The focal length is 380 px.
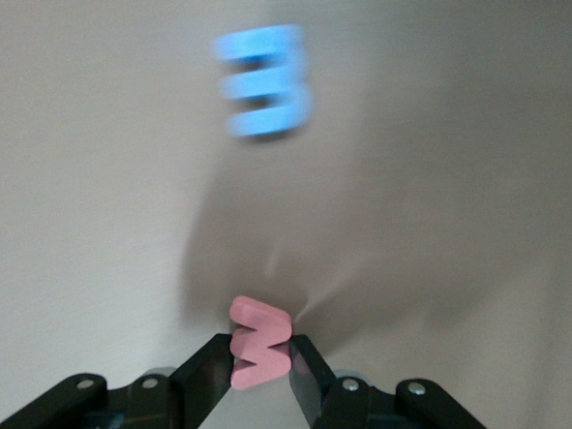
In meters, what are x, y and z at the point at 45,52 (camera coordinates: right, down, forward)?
(-0.093, -0.063, 0.145)

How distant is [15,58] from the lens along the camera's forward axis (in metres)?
0.15

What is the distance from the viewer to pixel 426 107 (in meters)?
0.14

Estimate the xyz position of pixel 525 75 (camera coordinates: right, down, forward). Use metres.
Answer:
(0.087, -0.051, 0.137)

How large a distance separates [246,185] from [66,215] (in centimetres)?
7.6

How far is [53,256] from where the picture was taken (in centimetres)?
15.7

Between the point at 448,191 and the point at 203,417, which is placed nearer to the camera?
the point at 203,417

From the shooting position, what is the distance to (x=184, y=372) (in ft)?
0.39

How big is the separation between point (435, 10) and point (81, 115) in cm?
13.9

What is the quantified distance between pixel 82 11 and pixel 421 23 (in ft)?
0.41

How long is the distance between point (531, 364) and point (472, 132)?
0.10 metres

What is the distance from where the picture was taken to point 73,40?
0.472 ft

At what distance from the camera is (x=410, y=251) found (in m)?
0.15

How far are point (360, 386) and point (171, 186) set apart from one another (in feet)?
0.33

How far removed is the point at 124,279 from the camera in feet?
0.51

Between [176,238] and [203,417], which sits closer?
[203,417]

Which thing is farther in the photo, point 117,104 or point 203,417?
point 117,104

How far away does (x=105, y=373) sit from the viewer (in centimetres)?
16.3

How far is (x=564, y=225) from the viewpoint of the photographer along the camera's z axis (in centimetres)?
14.3

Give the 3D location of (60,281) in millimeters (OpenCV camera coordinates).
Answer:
(-96, 29, 158)

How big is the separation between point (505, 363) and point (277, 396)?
96 mm
